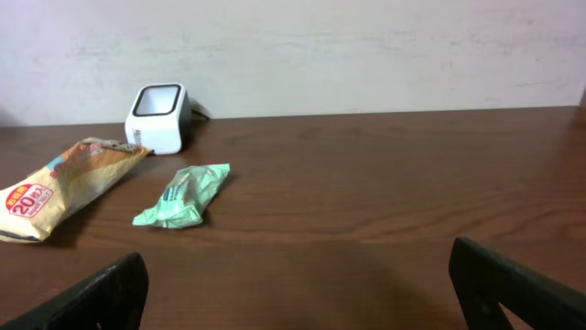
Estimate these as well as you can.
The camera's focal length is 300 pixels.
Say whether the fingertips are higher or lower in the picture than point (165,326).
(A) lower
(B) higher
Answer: (B)
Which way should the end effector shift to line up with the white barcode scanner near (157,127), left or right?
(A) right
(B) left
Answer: (B)
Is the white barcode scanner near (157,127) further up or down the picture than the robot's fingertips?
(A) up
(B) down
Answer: (A)
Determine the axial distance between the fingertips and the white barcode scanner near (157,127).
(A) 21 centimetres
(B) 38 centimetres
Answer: (B)
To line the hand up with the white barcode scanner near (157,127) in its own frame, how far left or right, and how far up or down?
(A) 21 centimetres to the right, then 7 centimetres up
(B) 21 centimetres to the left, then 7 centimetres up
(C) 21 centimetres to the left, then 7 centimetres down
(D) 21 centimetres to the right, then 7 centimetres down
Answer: (C)
